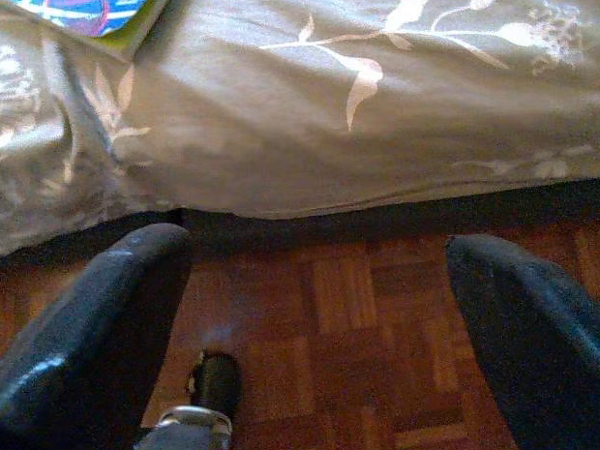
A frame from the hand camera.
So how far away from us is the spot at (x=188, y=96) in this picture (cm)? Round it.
26 cm

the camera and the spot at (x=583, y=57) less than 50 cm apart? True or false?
true

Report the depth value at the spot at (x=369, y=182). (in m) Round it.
0.35 m

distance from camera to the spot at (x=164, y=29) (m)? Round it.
0.25 m

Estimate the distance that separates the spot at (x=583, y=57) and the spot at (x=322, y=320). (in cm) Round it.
54 cm

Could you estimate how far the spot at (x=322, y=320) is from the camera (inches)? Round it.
28 in

